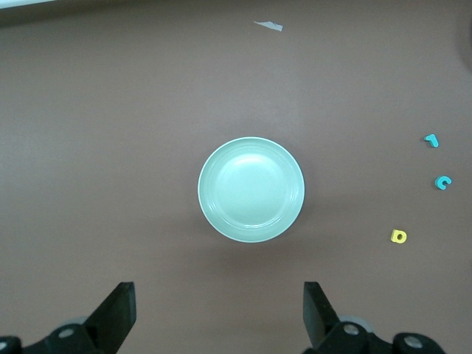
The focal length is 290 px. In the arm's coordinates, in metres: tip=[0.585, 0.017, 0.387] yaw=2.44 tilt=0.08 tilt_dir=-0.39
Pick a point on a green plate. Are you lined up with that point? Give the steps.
Green plate: at (251, 186)
Where the gripper would land: (248, 190)
Gap right in the picture ≈ 0.006 m
Gap up in the picture ≈ 0.007 m
Picture right, in the arm's axes = (cos(yaw), sin(yaw)) = (cos(2.44), sin(2.44)) = (-0.764, 0.645)
Picture up, in the arm's axes = (-sin(yaw), cos(yaw)) = (-0.645, -0.764)
Move = gap right · picture right + gap up · picture up = 0.006 · (-0.764, 0.645) + 0.007 · (-0.645, -0.764) = (-0.009, -0.001) m
Goal = tip + move = (0.585, 0.017) + (-0.009, -0.001) = (0.576, 0.016) m
Distance to move = √((-0.009)² + (-0.001)²) = 0.009 m
Lined up (within 0.02 m)? 0.009 < 0.02, so yes
